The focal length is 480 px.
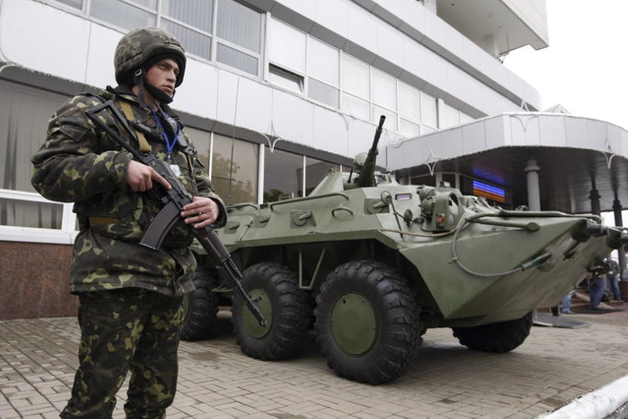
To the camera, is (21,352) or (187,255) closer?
(187,255)

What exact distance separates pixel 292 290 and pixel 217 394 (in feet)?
4.99

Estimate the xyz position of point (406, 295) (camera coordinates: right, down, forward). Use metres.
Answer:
(0.80, 0.74, 4.13)

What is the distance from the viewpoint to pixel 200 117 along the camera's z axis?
924 centimetres

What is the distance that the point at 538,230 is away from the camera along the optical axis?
3.69m

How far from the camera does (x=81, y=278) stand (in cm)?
185

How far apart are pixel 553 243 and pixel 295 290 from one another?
8.44ft

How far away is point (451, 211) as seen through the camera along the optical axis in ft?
14.4

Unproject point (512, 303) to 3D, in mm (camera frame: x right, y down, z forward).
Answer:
(1790, 847, 4297)

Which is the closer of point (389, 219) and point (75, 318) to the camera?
point (389, 219)

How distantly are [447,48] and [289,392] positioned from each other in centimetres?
1552

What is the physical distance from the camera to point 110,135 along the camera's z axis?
1.96 metres

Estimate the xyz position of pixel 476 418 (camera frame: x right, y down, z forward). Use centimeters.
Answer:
(113, 145, 331)

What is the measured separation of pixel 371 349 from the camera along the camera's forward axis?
4.15m

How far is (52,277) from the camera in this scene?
7.52 metres

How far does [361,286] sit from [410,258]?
1.73 feet

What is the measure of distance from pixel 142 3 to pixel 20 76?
2814 mm

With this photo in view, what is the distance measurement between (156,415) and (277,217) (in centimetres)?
372

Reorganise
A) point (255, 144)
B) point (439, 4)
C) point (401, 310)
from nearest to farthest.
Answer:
point (401, 310)
point (255, 144)
point (439, 4)

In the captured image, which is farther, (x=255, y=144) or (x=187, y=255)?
(x=255, y=144)

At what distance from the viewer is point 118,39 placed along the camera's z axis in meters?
8.30

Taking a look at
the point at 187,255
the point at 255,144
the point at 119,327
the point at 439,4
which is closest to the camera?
the point at 119,327

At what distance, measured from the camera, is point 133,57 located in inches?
84.3
